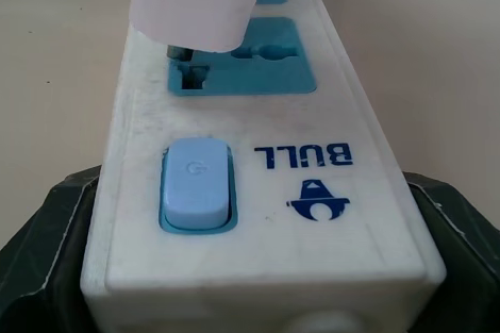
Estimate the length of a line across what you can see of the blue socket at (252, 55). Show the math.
True span ≈ 3.2 cm
Edges: (168, 55), (305, 55)
Span in pixels = 305 − 168 = 137 px
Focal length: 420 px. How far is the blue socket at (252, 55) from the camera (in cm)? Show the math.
Depth = focal length × true span ÷ span in pixels = 420 × 3.2 ÷ 137 = 9.8 cm
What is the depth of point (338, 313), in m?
0.065
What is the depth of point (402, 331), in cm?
7.0
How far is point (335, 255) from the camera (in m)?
0.063
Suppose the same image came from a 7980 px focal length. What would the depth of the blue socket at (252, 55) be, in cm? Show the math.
Depth = focal length × true span ÷ span in pixels = 7980 × 3.2 ÷ 137 = 186.4 cm
